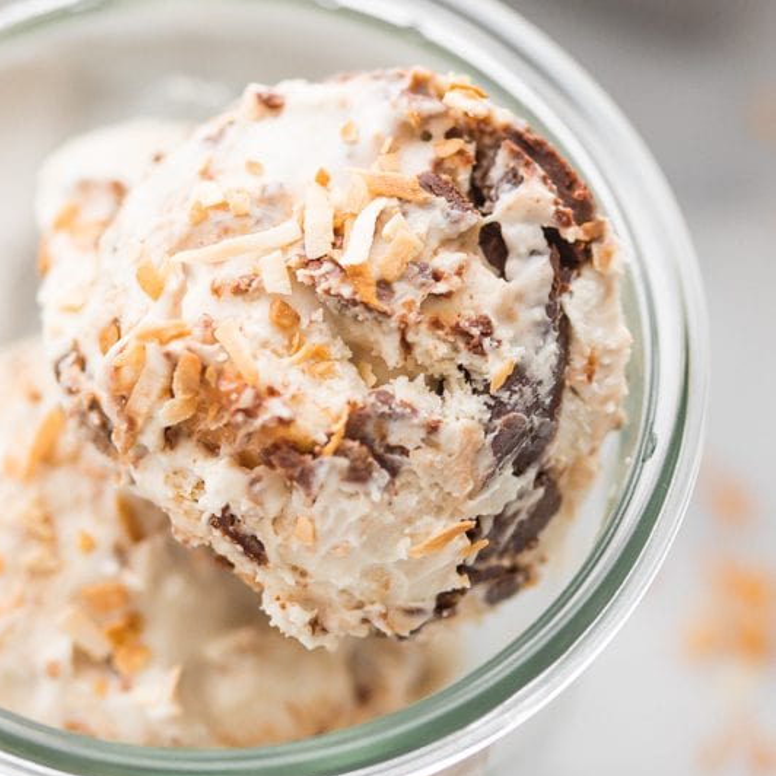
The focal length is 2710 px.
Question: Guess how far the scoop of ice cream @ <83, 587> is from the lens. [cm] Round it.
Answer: 28

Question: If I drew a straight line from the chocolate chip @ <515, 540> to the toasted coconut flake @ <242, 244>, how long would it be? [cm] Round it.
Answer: 4

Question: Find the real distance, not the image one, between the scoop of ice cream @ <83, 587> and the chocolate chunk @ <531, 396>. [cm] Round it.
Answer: 6

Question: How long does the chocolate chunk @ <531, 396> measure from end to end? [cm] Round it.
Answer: 2

